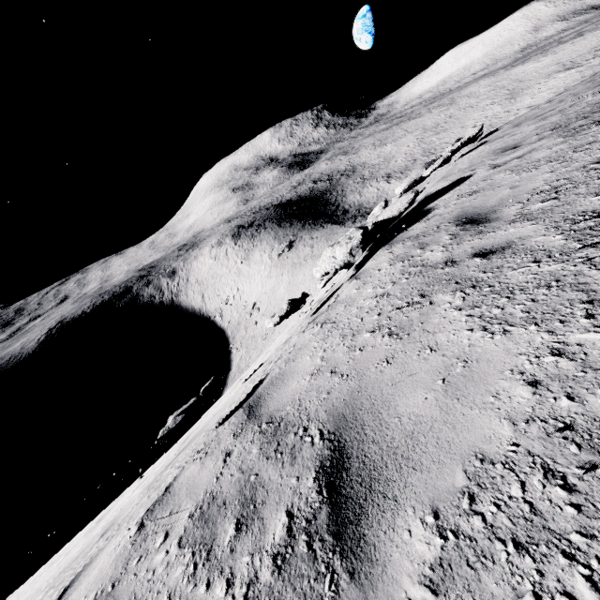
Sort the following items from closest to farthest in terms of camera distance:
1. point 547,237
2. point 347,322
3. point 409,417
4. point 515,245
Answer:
point 409,417 → point 547,237 → point 515,245 → point 347,322

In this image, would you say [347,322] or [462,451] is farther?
[347,322]

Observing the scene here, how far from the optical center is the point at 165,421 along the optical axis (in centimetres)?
4500

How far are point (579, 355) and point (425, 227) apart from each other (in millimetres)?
4172

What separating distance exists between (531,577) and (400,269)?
142 inches

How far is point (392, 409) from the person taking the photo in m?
2.10

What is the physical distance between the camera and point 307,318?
22.7 feet

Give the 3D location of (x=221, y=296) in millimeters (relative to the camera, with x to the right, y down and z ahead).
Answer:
(-17042, -714, 65312)

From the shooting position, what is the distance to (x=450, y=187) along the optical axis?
6.96 meters

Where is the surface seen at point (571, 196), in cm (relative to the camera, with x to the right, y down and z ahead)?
(298, -114, 329)

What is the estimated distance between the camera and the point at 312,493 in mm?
1878

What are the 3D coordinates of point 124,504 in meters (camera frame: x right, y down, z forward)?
(-3.10, 3.62, 5.30)

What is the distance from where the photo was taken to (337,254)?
6457mm

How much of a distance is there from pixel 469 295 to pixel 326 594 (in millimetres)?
2438

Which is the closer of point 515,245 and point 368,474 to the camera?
point 368,474

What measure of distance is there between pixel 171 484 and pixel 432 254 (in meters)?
4.10

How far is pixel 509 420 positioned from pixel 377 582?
1003 mm

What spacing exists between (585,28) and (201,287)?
109638 mm

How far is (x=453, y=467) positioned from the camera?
153 centimetres

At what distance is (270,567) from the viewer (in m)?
1.62

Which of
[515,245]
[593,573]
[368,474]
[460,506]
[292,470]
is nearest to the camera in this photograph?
[593,573]

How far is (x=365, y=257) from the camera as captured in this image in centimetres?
791

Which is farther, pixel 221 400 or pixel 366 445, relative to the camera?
pixel 221 400
